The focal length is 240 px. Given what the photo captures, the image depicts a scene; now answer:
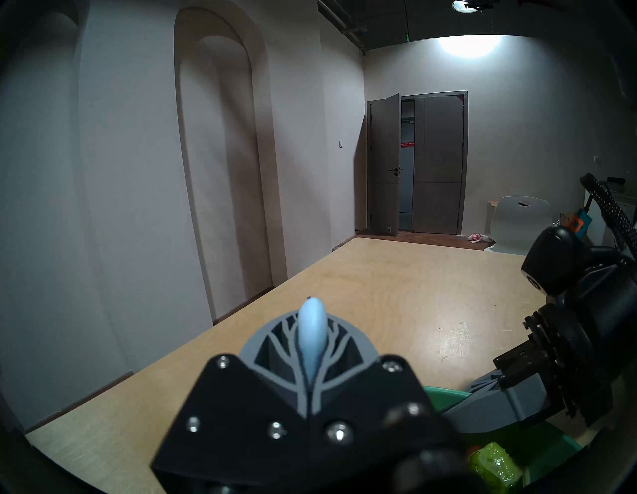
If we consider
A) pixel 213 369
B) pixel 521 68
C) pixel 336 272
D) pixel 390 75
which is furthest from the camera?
pixel 390 75

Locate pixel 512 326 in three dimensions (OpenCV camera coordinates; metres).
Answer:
(0.314, 0.126, 0.331)

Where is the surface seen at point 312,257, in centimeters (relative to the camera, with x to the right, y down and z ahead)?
(-0.2, 11.9, 247.5)

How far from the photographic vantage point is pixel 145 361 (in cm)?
115.6

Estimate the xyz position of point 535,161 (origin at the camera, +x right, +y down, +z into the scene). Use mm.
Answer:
(3232, -1217, 2920)

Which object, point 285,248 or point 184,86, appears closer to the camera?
point 184,86

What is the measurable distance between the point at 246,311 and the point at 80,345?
1.22 meters

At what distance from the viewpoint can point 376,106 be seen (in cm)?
382.6

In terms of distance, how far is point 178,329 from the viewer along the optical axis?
1315 mm

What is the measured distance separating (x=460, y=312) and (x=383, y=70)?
4.56 meters

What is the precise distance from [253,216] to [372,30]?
429.5 cm

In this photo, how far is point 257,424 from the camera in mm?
55

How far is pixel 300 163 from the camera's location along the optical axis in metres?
2.17

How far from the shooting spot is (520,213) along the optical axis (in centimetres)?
153.9

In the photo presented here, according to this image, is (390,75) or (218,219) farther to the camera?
(390,75)

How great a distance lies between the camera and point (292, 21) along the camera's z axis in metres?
1.87

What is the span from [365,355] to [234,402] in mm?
47

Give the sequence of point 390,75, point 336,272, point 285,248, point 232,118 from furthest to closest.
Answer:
point 390,75
point 285,248
point 232,118
point 336,272

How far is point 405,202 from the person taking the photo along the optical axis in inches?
163.25

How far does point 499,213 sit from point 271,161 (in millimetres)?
1808

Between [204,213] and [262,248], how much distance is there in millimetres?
642

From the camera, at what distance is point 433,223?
3.93m
